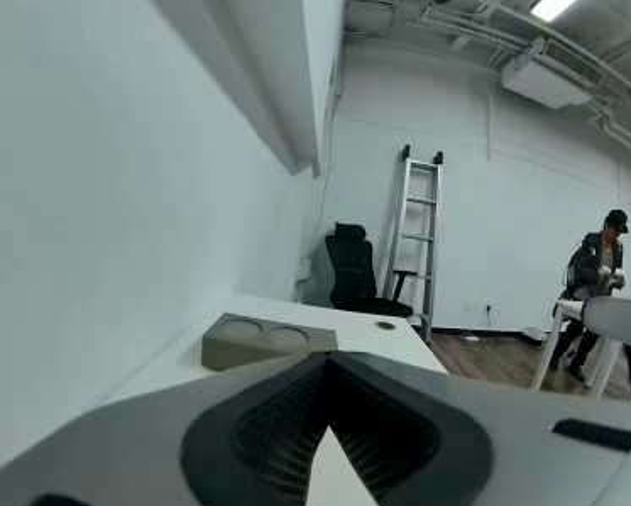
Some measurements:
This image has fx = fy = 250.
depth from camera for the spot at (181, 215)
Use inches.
18.9 in

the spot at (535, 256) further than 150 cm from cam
yes

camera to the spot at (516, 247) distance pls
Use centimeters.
250.1 cm

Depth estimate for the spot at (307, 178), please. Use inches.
84.5 in

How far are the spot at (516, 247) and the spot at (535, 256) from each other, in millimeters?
333 mm

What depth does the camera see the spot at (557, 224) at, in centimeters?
244.2 cm

